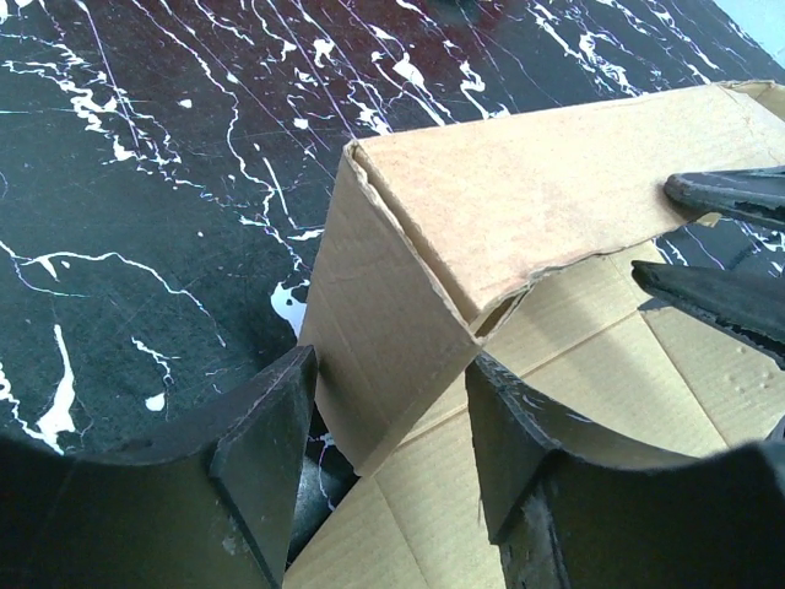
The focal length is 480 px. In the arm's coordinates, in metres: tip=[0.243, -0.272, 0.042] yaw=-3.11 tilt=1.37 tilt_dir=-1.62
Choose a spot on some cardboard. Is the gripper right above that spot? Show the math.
Cardboard: at (450, 217)
Going straight down, the gripper lands at: (388, 360)
Offset right in the picture ~ -0.009 m (measured parallel to the ground, though from here the point appears right of the landing spot)
Offset up in the picture ~ 0.010 m
Picture right, in the arm's axes = (cos(yaw), sin(yaw)) = (cos(-3.11), sin(-3.11)) = (-1.000, -0.032)
Picture up, in the arm's axes = (-sin(yaw), cos(yaw)) = (0.032, -1.000)
Move = offset right * picture right + offset up * picture up = -0.009 * (-1.000, -0.032) + 0.010 * (0.032, -1.000) = (0.009, -0.010) m
Goal = tip + move = (0.243, -0.272) + (0.009, -0.010) = (0.252, -0.282) m
Distance to move = sqrt(0.009**2 + (-0.010)**2) = 0.013 m
Lined up (within 0.02 m)? 0.013 < 0.02, so yes
